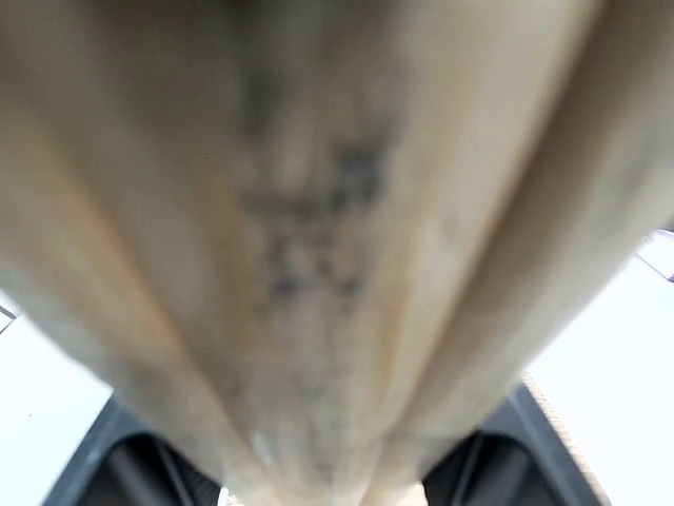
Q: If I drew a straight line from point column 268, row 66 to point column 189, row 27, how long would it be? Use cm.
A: 1.1 centimetres
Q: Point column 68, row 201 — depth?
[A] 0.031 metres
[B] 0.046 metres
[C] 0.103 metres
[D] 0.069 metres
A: [B] 0.046 metres
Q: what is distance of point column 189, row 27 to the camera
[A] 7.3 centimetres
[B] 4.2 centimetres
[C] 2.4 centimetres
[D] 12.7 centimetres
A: [B] 4.2 centimetres
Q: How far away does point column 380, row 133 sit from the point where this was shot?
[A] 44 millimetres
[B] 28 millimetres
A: [A] 44 millimetres
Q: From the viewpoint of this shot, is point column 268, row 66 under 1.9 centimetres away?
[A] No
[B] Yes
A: [A] No
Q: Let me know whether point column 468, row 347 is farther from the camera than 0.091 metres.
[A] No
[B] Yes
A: [A] No
